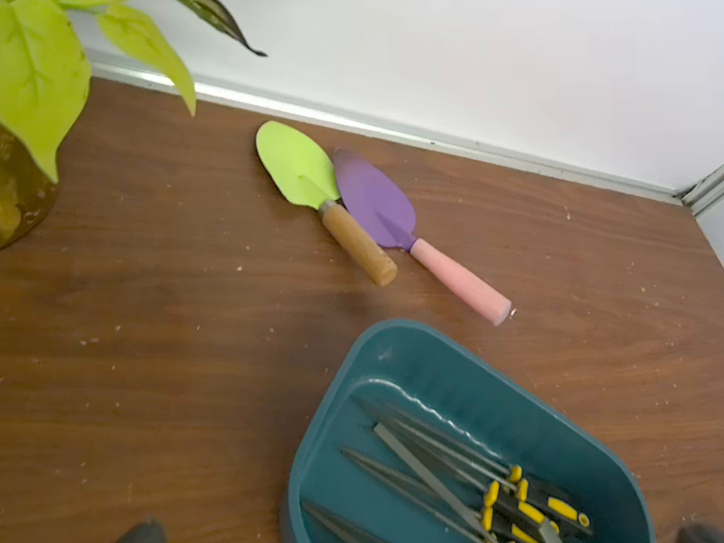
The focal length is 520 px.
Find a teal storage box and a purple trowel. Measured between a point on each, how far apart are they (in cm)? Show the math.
Teal storage box: pixel (406, 365), depth ≈ 38.6 cm
Purple trowel: pixel (380, 208), depth ≈ 49.8 cm
Difference in the image plane ≈ 11.8 cm
Depth difference = 49.8 − 38.6 = 11.2 cm
Total distance = √(difference in the image plane² + depth difference²) = √(11.8² + 11.2²) = 16.3 cm
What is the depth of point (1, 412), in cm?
28.5
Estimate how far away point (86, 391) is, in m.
0.310
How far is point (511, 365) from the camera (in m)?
0.474
